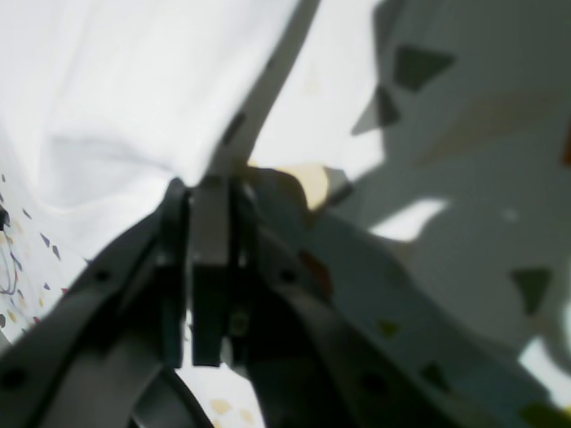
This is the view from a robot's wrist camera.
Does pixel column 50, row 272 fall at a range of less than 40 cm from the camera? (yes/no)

yes

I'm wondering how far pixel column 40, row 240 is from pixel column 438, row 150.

They're about 207 mm apart.

